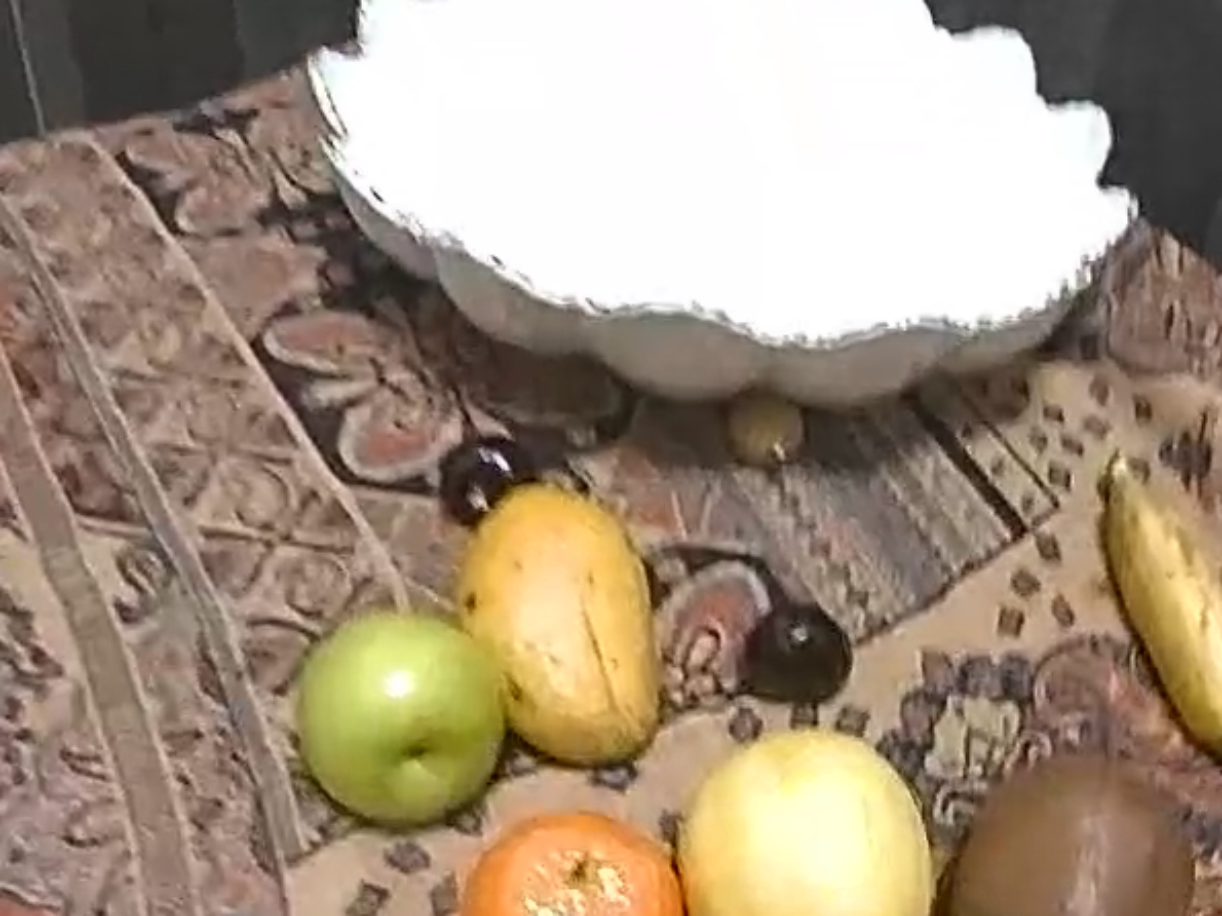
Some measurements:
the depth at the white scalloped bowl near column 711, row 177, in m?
0.463 m
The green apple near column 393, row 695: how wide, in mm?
47 mm
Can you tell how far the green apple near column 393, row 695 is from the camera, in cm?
27.8 cm
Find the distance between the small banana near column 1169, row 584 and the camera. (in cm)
31.3 cm
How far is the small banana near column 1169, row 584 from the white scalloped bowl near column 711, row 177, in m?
0.245 m
